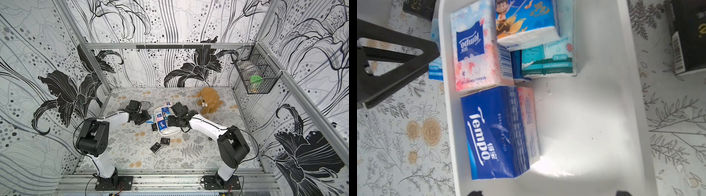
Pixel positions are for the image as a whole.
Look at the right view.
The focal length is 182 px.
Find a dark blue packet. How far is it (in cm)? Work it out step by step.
Position in the image: (496, 132)
Edge pixels: (466, 138), (524, 129)
Apparent size = √((524 − 466)² + (138 − 129)²) = 59 px
Real size ≈ 5.3 cm
Distance = focal length × real size ÷ apparent size = 182 × 5.3 ÷ 59 = 16.3 cm
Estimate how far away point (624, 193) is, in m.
0.09
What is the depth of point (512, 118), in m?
0.16
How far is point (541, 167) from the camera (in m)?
0.20
